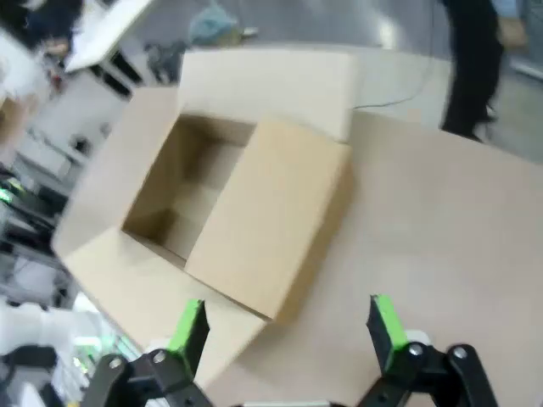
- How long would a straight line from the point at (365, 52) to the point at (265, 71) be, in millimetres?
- I get 1583 mm.
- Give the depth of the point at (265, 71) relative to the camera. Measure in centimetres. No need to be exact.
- 42 cm, roughly.
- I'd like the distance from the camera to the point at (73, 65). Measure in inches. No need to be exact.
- 53 in, roughly.
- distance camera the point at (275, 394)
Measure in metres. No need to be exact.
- About 0.40 m from the camera.
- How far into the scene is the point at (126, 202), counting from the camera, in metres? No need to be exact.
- Depth: 0.68 m.
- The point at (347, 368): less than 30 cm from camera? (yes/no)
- no
